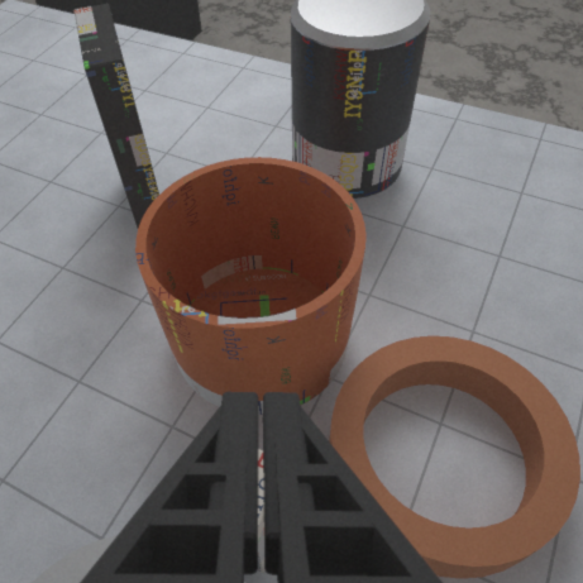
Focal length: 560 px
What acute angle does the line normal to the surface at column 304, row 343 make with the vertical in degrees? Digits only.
89

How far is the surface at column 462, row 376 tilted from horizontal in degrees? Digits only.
90

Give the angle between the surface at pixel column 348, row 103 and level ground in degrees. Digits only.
90

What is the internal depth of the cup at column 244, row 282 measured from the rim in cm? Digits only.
7.7

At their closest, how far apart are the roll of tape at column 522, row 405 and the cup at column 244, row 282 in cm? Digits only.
1.0

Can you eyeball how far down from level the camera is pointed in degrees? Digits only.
53

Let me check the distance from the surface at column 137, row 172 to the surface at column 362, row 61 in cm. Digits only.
13.6

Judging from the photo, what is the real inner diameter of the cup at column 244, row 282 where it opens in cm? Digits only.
9.0

